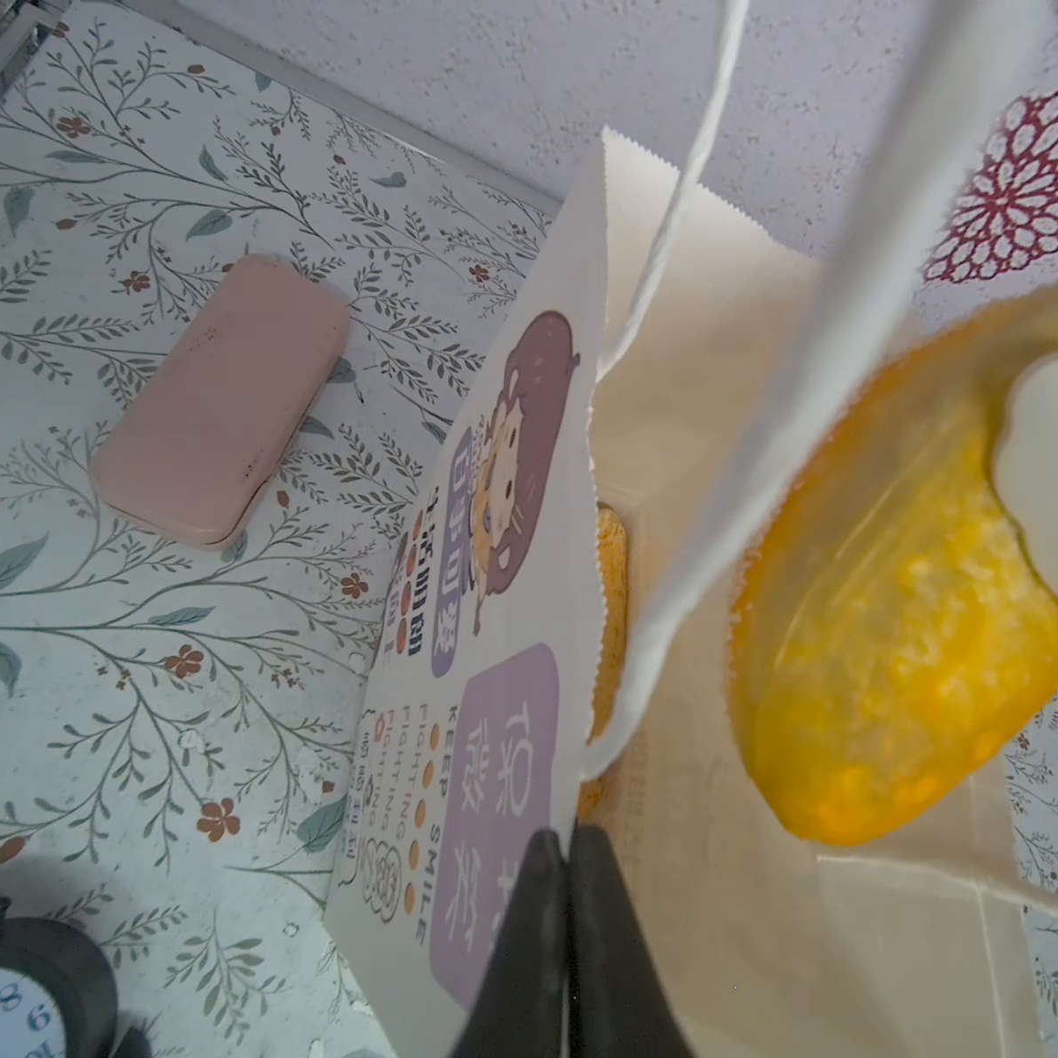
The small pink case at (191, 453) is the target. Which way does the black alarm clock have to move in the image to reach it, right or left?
right
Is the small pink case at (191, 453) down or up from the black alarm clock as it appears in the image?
up
